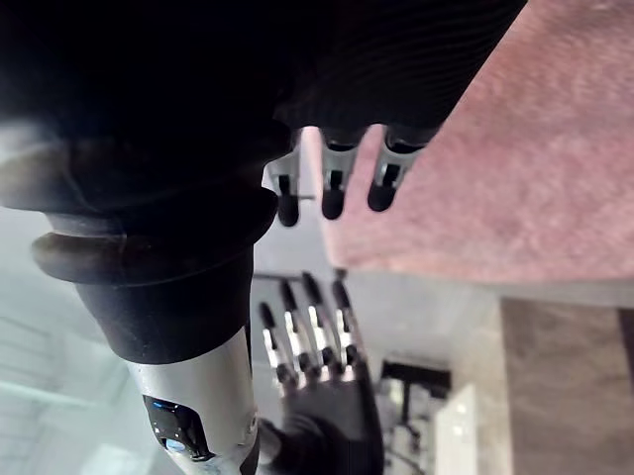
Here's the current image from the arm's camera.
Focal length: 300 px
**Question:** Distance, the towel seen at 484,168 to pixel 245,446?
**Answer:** roughly 0.225 metres

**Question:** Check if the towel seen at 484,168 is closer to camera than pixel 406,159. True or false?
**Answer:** false

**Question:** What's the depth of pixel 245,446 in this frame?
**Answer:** roughly 0.130 metres

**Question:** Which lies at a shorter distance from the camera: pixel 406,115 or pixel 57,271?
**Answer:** pixel 57,271

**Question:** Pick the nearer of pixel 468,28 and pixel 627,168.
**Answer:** pixel 468,28

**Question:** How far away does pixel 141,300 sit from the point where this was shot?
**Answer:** roughly 0.062 metres

